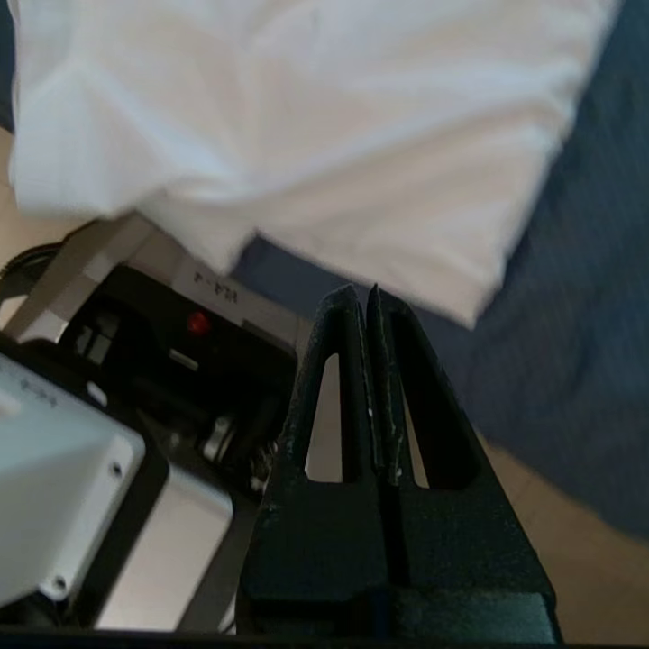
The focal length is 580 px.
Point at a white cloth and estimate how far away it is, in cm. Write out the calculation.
Location: (342, 127)
Endpoints: (11, 163), (549, 163)
Span in pixels = 549 - 11 = 538 px
Actual span ≈ 32.7 cm
Distance from the camera = focal length × actual span / span in pixels = 580 × 32.7 / 538 = 35.3 cm
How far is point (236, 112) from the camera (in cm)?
35.0
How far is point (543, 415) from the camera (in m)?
0.336
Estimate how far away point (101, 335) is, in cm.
75.6
